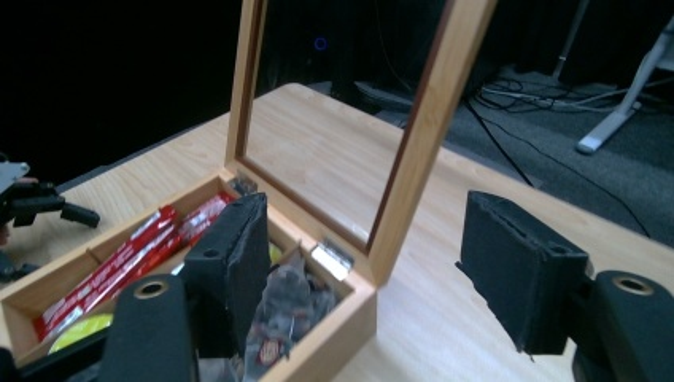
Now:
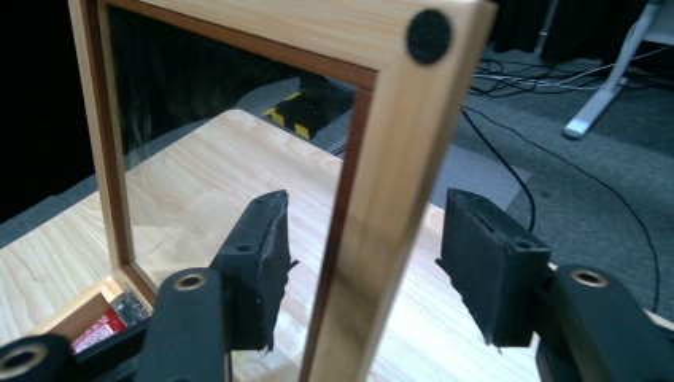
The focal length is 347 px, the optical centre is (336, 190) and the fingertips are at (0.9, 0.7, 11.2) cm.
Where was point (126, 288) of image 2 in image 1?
[237, 174]
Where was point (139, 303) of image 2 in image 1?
[248, 182]
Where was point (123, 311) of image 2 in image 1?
[236, 188]
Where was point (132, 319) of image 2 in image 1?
[244, 192]
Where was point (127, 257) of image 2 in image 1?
[242, 151]
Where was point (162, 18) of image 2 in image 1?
out of view
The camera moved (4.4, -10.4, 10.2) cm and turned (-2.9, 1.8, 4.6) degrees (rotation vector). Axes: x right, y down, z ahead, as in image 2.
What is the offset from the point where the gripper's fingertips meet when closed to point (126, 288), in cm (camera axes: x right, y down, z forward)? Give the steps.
Same point in image 1: (237, 174)
Lens distortion: small
Without the rotation = (237, 174) rotated by (2.9, -1.8, -4.6) degrees = (223, 165)
Shift in y = 165 - 288 = -123 px
Pixels from centre = 165 - 190 = -25 px
Depth = (focal length × move down - pixels from centre × move ahead) / shift = (347 × (-10.4) - (-25) × 10.2) / (-123) = (-3608.8 - (-255)) / (-123) = -3353.8 / (-123) = 27.3 cm
Right of the camera ≈ -16.7 cm
Down from the camera ≈ 7.8 cm
Offset = (right, down, depth) - fingertips = (-16.7, 7.8, 27.3) - (0.9, 0.7, 11.2) = (-17.6, 7.1, 16.1) cm
Would the fingertips close on that exact spot? no
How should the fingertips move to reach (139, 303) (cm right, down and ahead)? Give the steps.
Same point in image 1: (248, 182)
Lens distortion: small
Without the rotation = (248, 182) rotated by (2.9, -1.8, -4.6) degrees = (235, 172)
Shift in y = 172 - 303 = -131 px
Pixels from centre = 172 - 190 = -18 px
Depth = (focal length × move down - pixels from centre × move ahead) / shift = (347 × (-10.4) - (-18) × 10.2) / (-131) = (-3608.8 - (-183.6)) / (-131) = -3425.2 / (-131) = 26.1 cm
Right of the camera ≈ -15.0 cm
Down from the camera ≈ 8.6 cm
Offset = (right, down, depth) - fingertips = (-15.0, 8.6, 26.1) - (0.9, 0.7, 11.2) = (-15.9, 7.9, 14.9) cm
Would the fingertips close on that exact spot? no
